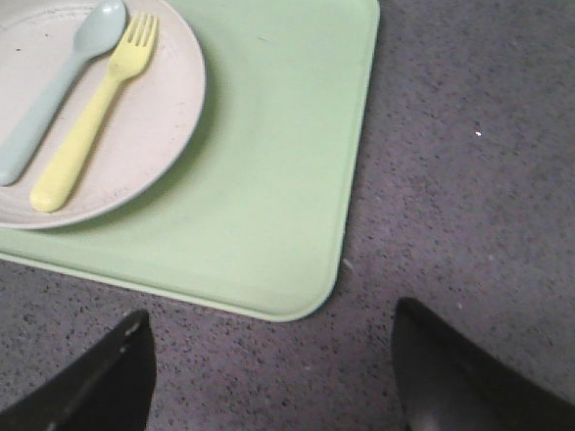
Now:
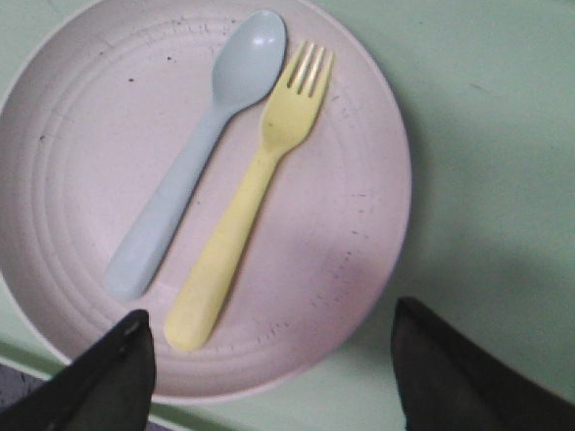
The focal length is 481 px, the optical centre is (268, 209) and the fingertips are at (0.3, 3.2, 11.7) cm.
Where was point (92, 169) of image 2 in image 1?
out of view
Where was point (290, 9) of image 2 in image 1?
out of view
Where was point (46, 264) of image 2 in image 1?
out of view
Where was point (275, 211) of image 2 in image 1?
[120, 121]
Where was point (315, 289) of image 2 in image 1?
[148, 164]
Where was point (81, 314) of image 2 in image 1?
out of view
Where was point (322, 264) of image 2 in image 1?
[153, 149]
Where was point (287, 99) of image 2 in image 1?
[128, 48]
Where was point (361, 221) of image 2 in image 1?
[182, 118]
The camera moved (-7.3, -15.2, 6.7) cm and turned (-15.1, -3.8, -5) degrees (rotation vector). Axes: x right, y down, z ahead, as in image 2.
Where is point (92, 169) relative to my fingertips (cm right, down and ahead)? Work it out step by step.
In image 1: out of view, so can't triangulate
Depth by eye ≈ 24.7 cm
Right of the camera = (x - centre x) × depth / focal length = (92 - 268) × 24.7 / 481 = -9.0 cm
Down from the camera = (y - centre y) × depth / focal length = (169 - 209) × 24.7 / 481 = -2.1 cm
From the fingertips = (right, down, depth) - fingertips = (-9.0, -2.1, 24.7) - (0.3, 3.2, 11.7) = (-9.3, -5.3, 13.0) cm
Would closing now pinch that exact spot? no
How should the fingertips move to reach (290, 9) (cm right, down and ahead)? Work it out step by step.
In image 1: out of view, so can't triangulate
Depth by eye ≈ 23.8 cm
Right of the camera = (x - centre x) × depth / focal length = (290 - 268) × 23.8 / 481 = 1.1 cm
Down from the camera = (y - centre y) × depth / focal length = (9 - 209) × 23.8 / 481 = -9.9 cm
From the fingertips = (right, down, depth) - fingertips = (1.1, -9.9, 23.8) - (0.3, 3.2, 11.7) = (0.8, -13.1, 12.1) cm
Would closing now pinch that exact spot? no
